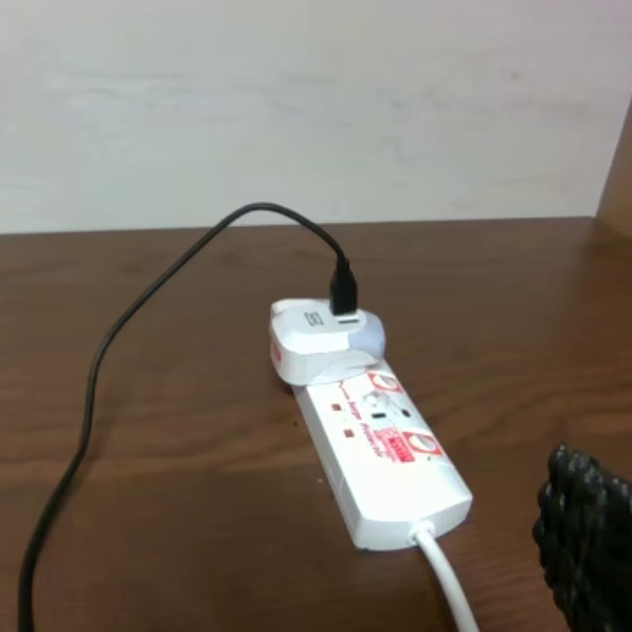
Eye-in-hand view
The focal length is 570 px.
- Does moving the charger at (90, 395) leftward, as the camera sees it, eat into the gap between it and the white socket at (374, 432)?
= no
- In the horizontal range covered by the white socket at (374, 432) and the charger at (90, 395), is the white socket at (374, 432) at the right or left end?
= right
